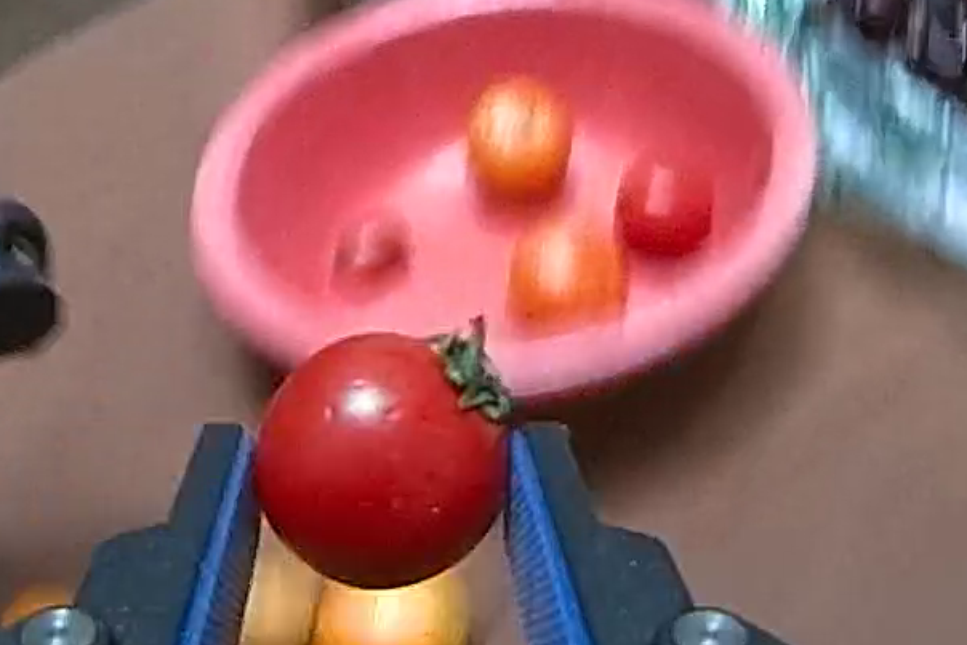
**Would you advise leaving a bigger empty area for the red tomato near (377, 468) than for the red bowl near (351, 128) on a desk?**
No.

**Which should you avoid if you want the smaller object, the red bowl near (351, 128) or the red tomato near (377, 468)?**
The red bowl.

